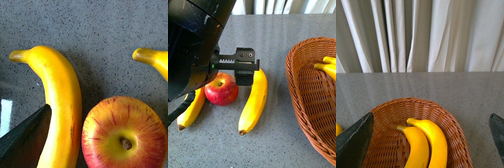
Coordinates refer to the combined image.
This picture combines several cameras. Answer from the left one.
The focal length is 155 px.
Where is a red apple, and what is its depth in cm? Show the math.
Pixel: (124, 133)
Edge pixels: (82, 132), (166, 132)
Size in pixels = 166 - 82 = 84 px
Actual size ≈ 6.7 cm
Distance from the camera = focal length * actual size / size in pixels = 155 * 6.7 / 84 = 12.4 cm
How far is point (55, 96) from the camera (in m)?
0.155
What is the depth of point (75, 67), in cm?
20.5
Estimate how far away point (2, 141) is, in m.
0.066
